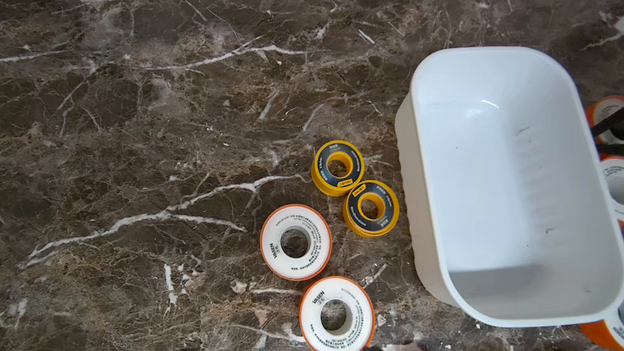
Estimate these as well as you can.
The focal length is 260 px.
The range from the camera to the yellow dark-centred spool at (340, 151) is 0.288 m.
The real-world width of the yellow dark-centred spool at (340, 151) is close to 0.059 m.
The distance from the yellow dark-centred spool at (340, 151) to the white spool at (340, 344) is 0.184 m.
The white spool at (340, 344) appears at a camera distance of 0.245 m.
